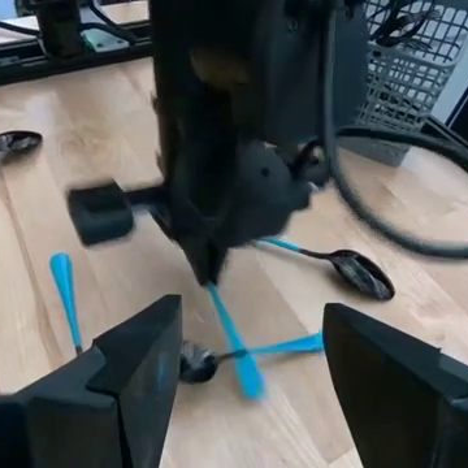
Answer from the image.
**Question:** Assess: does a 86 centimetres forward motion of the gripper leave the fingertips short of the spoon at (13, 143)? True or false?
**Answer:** false

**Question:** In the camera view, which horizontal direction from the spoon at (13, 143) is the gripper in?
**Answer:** right

